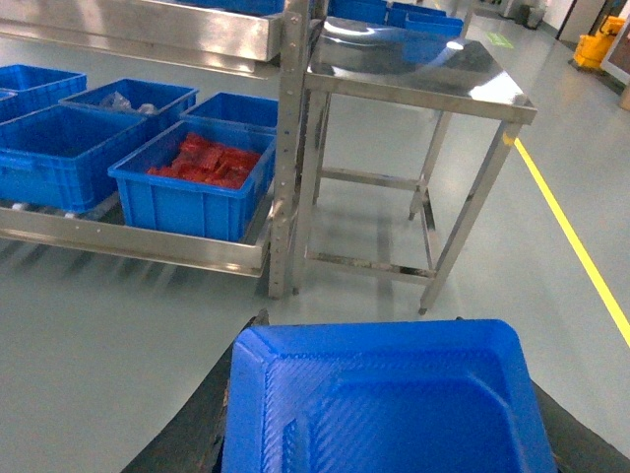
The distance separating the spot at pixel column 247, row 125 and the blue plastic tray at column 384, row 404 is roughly one hundred forty-two centimetres.
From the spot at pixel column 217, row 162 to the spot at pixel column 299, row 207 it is thirty-four centimetres.
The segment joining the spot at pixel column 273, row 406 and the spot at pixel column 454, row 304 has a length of one hundred fifty-four centimetres.
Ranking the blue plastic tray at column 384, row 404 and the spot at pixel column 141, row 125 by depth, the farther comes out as the spot at pixel column 141, row 125.
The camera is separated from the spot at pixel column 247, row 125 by one hundred thirty-eight centimetres.
